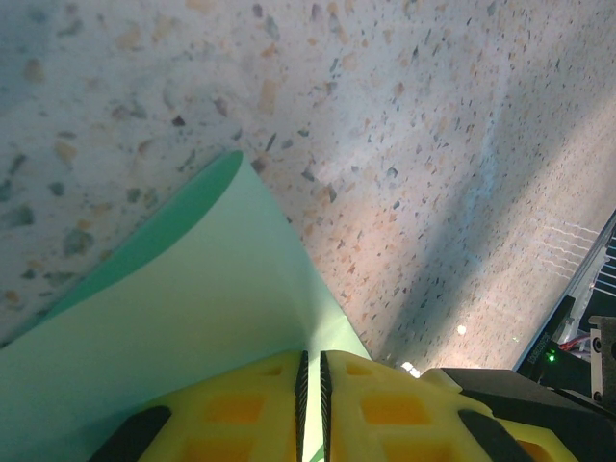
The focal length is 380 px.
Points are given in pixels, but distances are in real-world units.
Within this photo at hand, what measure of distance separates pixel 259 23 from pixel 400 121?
1.75 inches

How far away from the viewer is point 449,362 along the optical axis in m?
0.192

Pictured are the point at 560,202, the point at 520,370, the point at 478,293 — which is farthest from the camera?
the point at 520,370

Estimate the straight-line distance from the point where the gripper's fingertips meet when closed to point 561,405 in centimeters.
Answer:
7.1

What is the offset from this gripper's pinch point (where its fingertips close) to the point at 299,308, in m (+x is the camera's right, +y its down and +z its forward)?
(-0.003, -0.017, -0.009)

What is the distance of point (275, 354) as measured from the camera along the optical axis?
0.277 feet

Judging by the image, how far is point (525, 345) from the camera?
0.360m

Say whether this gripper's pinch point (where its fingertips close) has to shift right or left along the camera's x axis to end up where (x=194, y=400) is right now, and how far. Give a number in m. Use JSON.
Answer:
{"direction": "left", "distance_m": 0.021}

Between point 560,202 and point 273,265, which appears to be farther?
point 560,202

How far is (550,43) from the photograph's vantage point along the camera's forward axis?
0.137 metres

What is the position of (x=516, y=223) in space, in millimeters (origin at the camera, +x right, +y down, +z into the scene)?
(105, -3, 188)

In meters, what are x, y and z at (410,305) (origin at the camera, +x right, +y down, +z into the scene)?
(0.036, 0.026, 0.130)

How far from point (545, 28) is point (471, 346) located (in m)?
0.160

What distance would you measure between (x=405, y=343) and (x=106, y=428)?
10.6 cm

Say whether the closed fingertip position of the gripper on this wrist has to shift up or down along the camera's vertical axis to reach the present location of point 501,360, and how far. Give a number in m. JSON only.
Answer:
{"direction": "down", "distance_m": 0.071}

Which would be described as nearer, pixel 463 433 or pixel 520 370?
pixel 463 433

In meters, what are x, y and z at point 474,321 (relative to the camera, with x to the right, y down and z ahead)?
(0.088, 0.048, 0.198)

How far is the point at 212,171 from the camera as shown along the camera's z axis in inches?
2.27

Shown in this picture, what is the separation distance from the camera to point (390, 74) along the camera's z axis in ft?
0.262

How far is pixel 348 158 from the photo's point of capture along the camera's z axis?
80mm

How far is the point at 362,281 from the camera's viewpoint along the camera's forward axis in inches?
4.00

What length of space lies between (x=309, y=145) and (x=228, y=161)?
0.018 m

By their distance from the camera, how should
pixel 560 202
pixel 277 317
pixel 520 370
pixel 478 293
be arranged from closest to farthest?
pixel 277 317 → pixel 478 293 → pixel 560 202 → pixel 520 370

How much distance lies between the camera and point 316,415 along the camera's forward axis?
11.0 cm

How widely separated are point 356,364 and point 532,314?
315 millimetres

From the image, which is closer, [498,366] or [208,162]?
[208,162]
